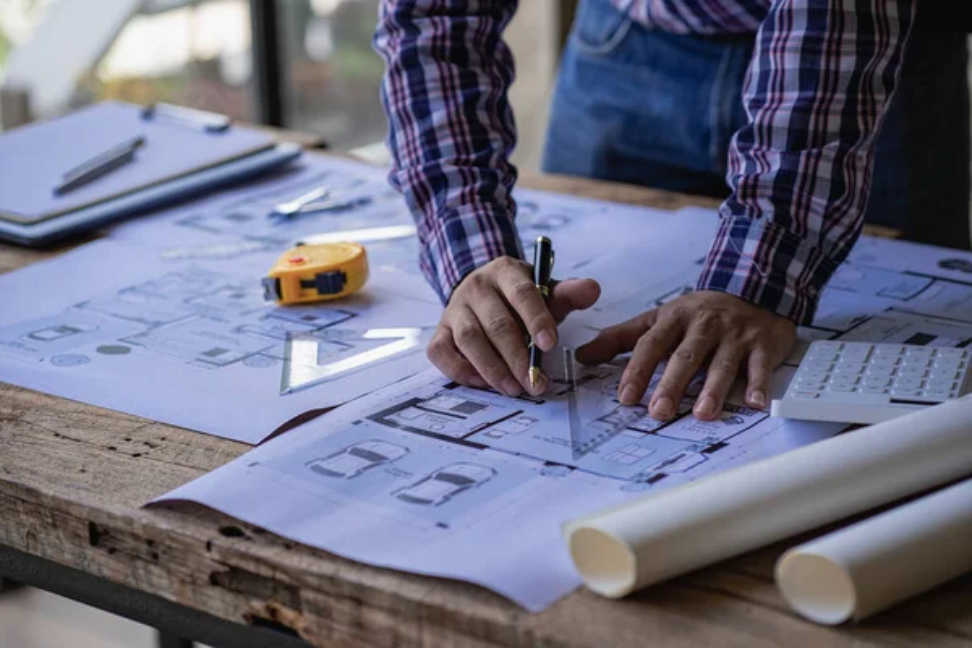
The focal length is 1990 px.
**What's the overall length of the yellow tape measure near (316, 272)?
Options: 0.19 m | 0.40 m | 0.84 m | 0.09 m**
0.09 m

**Distance, the clipboard clip near (187, 117) to the black pen near (545, 292)?
Options: 2.44 m | 0.77 m | 0.43 m | 1.37 m**
0.77 m

